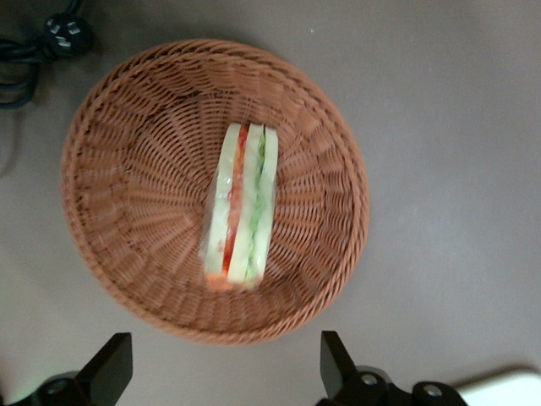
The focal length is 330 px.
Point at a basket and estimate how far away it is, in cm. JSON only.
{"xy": [111, 203], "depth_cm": 31.0}
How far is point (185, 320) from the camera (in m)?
0.330
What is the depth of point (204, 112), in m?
0.296
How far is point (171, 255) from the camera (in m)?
0.336
